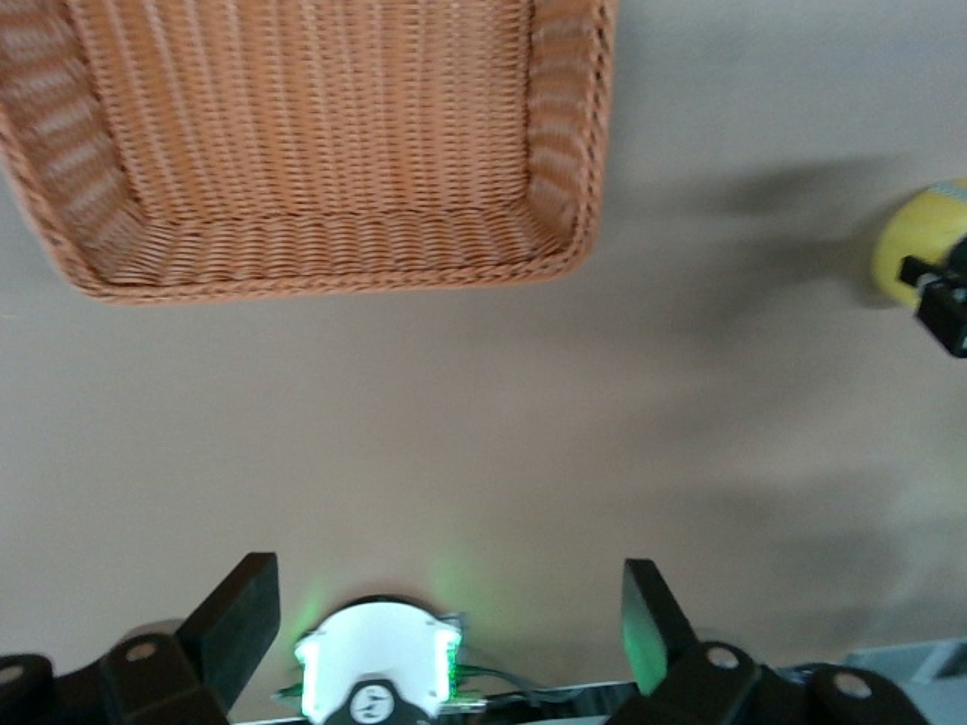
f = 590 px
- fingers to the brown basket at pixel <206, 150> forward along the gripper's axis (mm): 237
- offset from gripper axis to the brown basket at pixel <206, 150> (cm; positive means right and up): (-17.7, 18.7)
